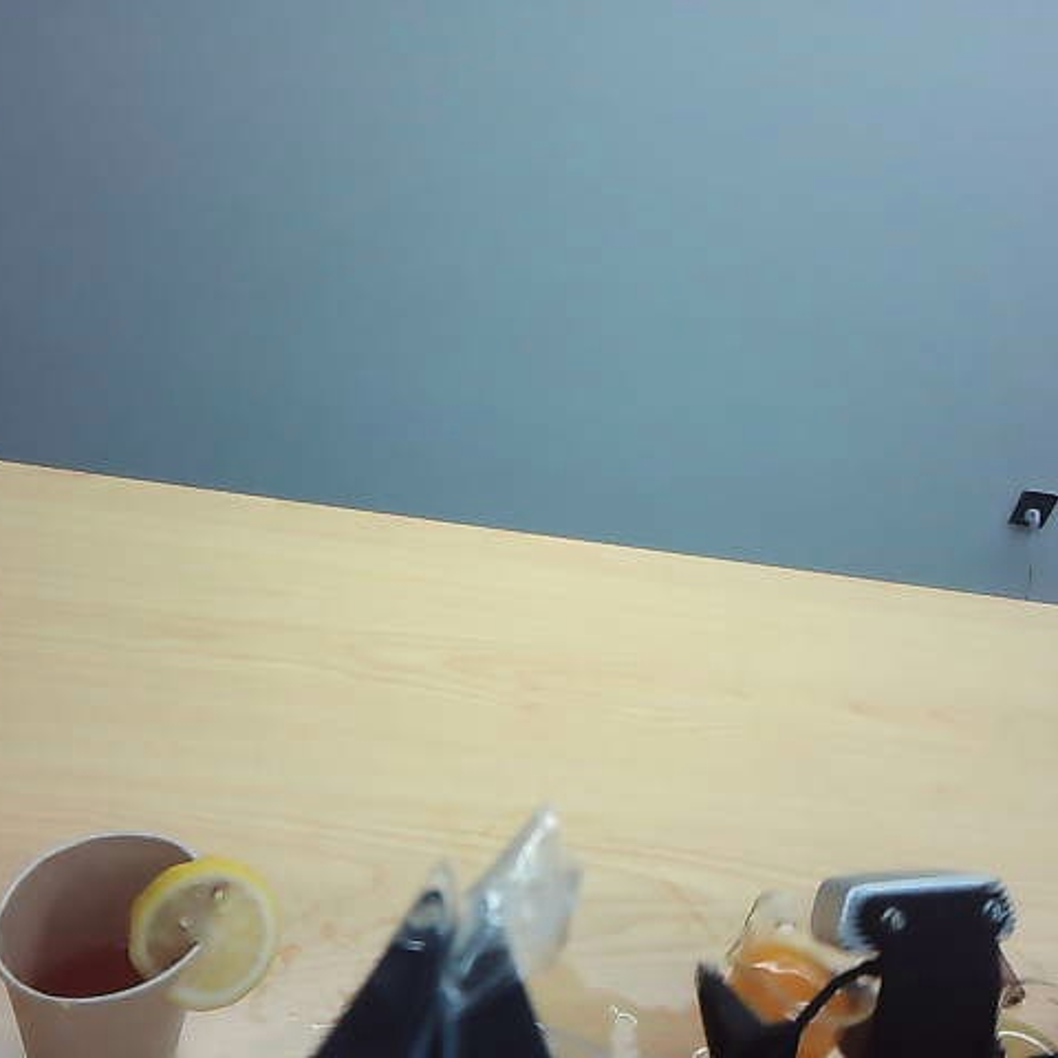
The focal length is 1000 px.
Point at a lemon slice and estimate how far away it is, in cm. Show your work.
Pixel: (210, 902)
Edge pixels: (150, 882), (262, 975)
Apparent span = √((262 − 150)² + (975 − 882)²) = 146 px
Physical span ≈ 5.3 cm
Depth = focal length × physical span / apparent span = 1000 × 5.3 / 146 = 36.3 cm
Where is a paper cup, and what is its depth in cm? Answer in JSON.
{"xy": [62, 915], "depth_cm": 38.9}
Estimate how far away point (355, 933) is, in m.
0.489
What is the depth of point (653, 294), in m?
1.799
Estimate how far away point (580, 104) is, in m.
1.620
